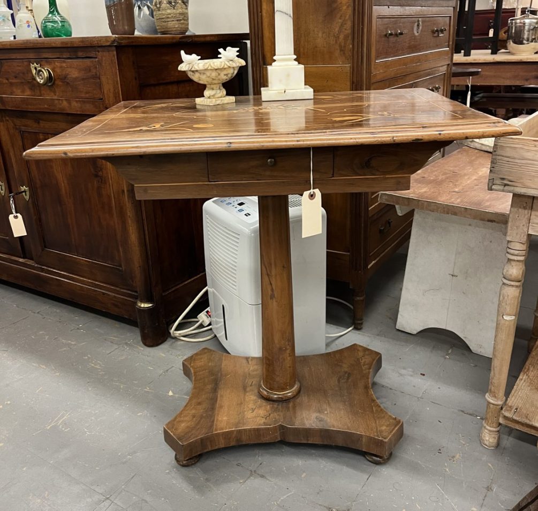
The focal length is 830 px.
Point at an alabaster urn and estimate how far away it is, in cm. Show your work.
Pixel: (213, 75)
Opposite edges: (195, 81), (244, 62)
Size in the image = √((244 - 195)² + (81 - 62)²) = 53 px
Actual size ≈ 11.2 cm
Distance = focal length · actual size / size in the image = 830 · 11.2 / 53 = 175.4 cm
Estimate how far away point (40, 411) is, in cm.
195.0
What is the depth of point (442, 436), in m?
1.812
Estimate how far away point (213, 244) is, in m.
2.088
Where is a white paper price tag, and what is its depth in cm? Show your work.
Pixel: (311, 213)
Opposite edges: (310, 235), (312, 190)
Size in the image = √((312 - 310)² + (235 - 190)²) = 45 px
Actual size ≈ 8.3 cm
Distance = focal length · actual size / size in the image = 830 · 8.3 / 45 = 153.1 cm
